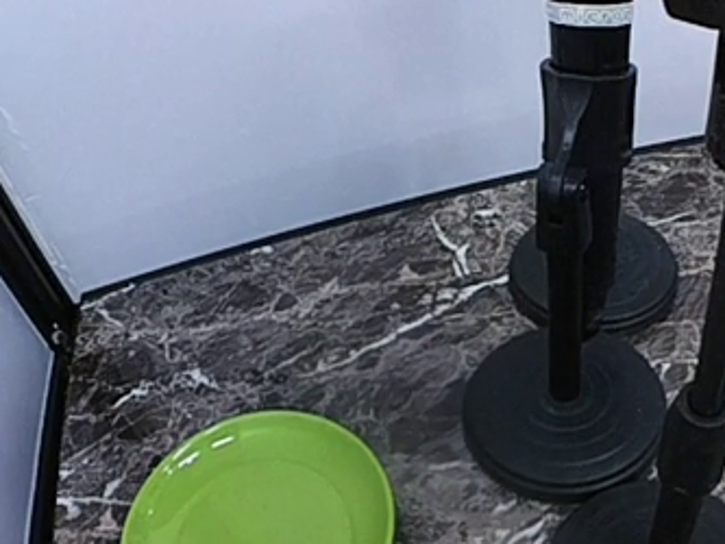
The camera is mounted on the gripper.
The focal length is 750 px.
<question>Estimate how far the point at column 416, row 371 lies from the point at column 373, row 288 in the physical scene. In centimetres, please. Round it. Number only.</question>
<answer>8</answer>
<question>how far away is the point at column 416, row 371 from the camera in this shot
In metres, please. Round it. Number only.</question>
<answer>0.44</answer>
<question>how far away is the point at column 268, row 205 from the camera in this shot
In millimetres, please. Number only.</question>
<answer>581</answer>
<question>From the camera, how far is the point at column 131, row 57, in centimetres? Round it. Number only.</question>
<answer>49</answer>
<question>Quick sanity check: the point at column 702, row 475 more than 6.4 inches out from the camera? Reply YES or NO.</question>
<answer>YES</answer>
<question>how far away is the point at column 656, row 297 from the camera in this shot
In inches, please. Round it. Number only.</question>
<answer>17</answer>
